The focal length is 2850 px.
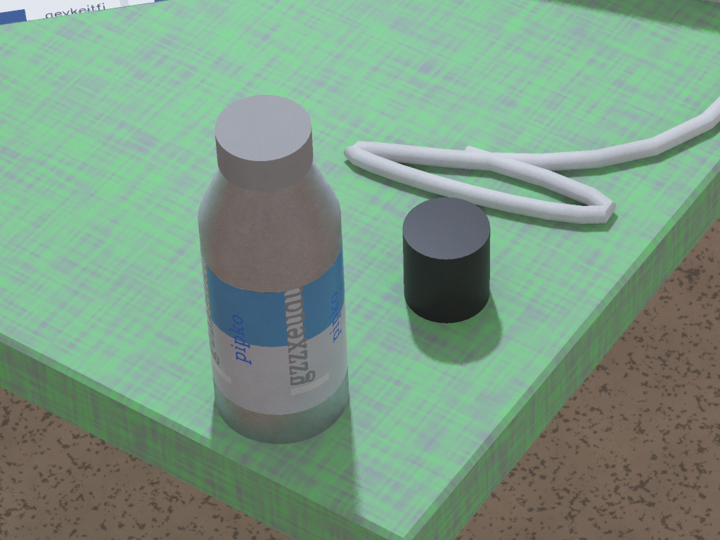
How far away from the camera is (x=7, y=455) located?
71.64 inches

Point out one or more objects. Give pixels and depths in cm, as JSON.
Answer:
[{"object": "cylinder", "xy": [446, 259], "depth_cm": 96.7}]

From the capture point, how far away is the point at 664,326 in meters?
1.882

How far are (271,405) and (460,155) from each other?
147 mm

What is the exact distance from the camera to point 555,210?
1018 mm

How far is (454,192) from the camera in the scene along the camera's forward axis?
1.027 m

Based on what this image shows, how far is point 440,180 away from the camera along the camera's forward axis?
1.029m

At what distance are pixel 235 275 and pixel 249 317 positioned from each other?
1.8cm

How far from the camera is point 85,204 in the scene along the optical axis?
103.5 cm

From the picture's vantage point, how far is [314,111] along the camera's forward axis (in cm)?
106.6

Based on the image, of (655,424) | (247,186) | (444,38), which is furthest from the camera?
(655,424)

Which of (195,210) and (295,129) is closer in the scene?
(295,129)

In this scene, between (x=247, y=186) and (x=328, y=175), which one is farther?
(x=328, y=175)

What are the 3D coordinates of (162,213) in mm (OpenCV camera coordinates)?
(-71, -20, 1031)

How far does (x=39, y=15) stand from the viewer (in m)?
1.109

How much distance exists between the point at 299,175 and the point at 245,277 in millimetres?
39

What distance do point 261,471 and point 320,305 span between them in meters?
0.068

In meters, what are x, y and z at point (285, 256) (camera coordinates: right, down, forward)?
(-0.023, -0.004, 0.891)
